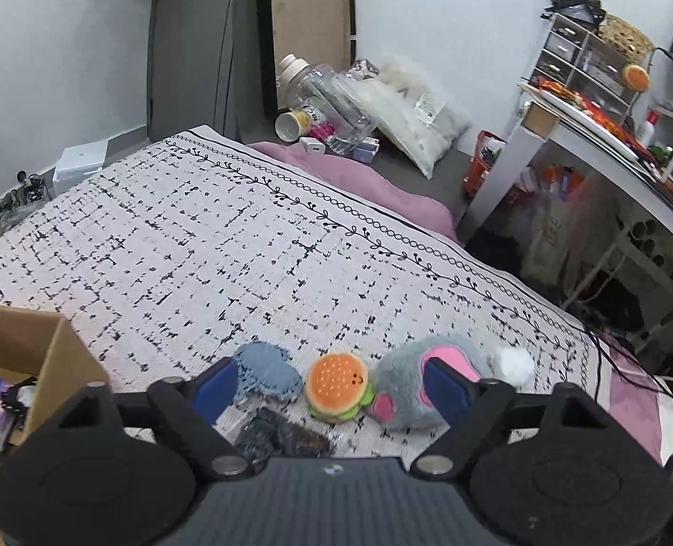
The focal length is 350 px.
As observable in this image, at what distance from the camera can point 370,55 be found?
2.648ft

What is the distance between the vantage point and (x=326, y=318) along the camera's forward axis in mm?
338

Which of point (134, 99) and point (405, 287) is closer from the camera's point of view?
point (405, 287)

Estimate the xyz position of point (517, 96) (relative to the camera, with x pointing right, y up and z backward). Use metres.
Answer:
(0.430, 0.421, -0.680)

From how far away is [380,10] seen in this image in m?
0.72

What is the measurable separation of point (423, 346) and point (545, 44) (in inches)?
25.31

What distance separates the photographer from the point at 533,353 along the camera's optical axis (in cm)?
36.0

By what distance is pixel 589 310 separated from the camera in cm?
71.1

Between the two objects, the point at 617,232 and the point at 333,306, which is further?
the point at 617,232

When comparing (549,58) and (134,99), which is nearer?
(549,58)

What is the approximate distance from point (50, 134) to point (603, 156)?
157.4cm

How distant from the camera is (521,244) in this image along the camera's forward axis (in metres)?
0.76

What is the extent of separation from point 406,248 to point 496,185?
21.5 cm

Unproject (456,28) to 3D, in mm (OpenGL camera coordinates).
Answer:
(290, 590, -660)

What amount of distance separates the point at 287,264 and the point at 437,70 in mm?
696

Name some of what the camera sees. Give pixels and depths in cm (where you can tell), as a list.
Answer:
- clear wrapper [283, 437]
- burger-shaped plush [337, 384]: 26.0 cm
- patterned white-and-black blanket [194, 246]: 36.4 cm
- cluttered desk [610, 153]: 31.4 cm
- open cardboard box [53, 356]: 15.2 cm

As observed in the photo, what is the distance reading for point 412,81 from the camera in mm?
774

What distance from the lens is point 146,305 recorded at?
0.30 meters
